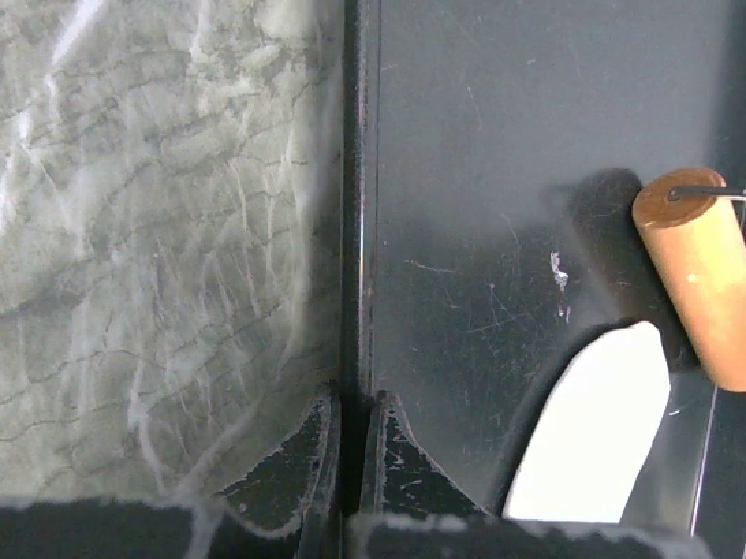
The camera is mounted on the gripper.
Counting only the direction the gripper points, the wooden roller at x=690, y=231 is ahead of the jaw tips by 72 millimeters.
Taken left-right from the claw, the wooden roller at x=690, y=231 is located 107 millimeters right.
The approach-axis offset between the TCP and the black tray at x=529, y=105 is 83 millimeters.
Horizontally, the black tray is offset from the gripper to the right.
